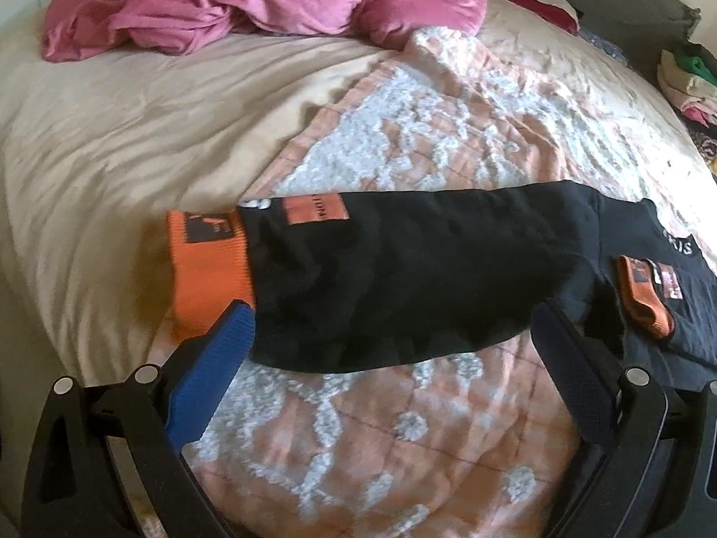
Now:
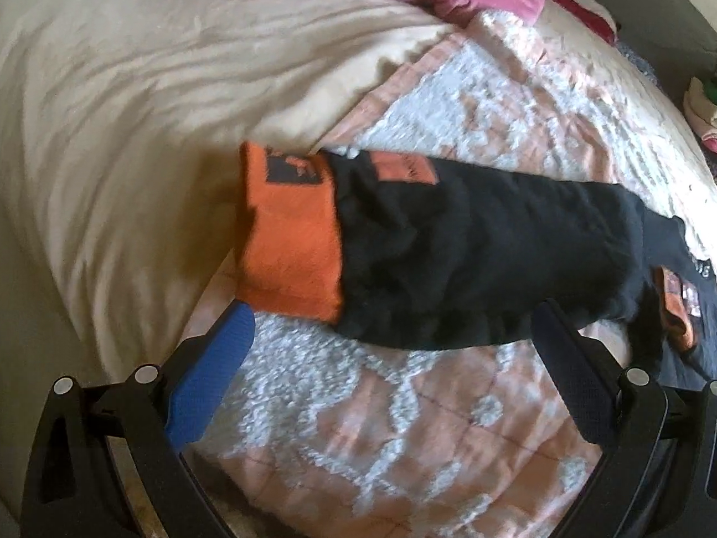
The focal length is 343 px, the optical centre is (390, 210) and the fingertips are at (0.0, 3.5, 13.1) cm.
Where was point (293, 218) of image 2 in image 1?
[209, 271]
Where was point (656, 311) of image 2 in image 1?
[613, 305]
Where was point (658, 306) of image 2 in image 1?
[615, 300]
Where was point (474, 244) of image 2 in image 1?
[383, 270]
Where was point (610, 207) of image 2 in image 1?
[552, 207]
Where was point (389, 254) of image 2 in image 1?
[295, 291]
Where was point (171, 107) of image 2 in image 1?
[120, 184]
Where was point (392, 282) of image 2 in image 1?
[299, 316]
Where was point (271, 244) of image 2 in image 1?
[191, 294]
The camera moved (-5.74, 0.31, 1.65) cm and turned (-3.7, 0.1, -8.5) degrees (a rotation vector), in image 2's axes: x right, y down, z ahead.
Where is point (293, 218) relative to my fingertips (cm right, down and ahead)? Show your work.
In image 1: (209, 271)
Lens distortion: too large to triangulate
Depth by eye: about 14.6 cm
Right of the camera: about -4.3 cm
Down from the camera: about 0.3 cm
Offset = (right, down, depth) - fingertips = (-4.3, 0.3, 14.6) - (0.0, 3.5, 13.1) = (-4.3, -3.2, 1.5) cm
Between the fingers? no
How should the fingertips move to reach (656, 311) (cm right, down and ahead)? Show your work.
In image 1: (613, 305)
Lens distortion: too large to triangulate
Depth by eye: about 21.2 cm
Right of the camera: about 22.3 cm
Down from the camera: about 8.4 cm
Offset = (right, down, depth) - fingertips = (22.3, 8.4, 21.2) - (0.0, 3.5, 13.1) = (22.3, 4.9, 8.1) cm
Between the fingers? no
